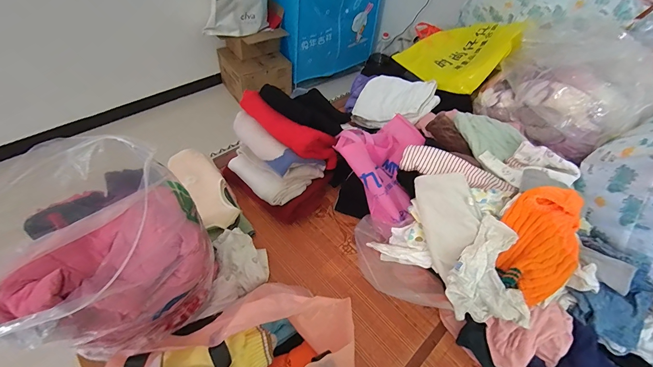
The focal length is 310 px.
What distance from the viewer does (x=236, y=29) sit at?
5.713 feet

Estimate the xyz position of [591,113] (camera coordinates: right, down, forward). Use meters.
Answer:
(0.724, -0.191, 0.842)

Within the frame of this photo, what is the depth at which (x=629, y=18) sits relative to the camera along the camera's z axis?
1.010 m

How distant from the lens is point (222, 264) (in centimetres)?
80.4

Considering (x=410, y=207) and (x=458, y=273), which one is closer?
(x=458, y=273)

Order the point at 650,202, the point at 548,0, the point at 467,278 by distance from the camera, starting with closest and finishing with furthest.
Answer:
the point at 467,278
the point at 650,202
the point at 548,0

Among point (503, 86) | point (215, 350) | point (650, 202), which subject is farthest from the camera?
point (503, 86)

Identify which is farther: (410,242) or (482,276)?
(410,242)

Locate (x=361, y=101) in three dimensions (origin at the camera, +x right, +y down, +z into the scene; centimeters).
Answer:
(14.1, -32.7, 123.5)

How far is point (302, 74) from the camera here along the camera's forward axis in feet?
6.736

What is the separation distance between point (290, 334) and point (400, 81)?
0.975 metres

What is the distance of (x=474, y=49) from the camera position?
1.241m

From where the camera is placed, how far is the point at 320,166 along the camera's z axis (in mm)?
953

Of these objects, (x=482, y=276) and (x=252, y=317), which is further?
(x=482, y=276)

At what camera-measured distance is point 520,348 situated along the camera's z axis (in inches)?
26.42

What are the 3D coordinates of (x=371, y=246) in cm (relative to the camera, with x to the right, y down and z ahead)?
(12.0, 16.9, 82.4)

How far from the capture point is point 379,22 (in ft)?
7.080

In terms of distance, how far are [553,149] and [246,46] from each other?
161.7 centimetres

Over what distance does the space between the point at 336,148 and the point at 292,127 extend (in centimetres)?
14.0

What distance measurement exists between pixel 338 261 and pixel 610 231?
0.735 m

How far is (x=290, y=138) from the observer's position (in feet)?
2.770

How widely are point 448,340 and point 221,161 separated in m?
0.887

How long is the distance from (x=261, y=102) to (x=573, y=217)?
0.842 metres
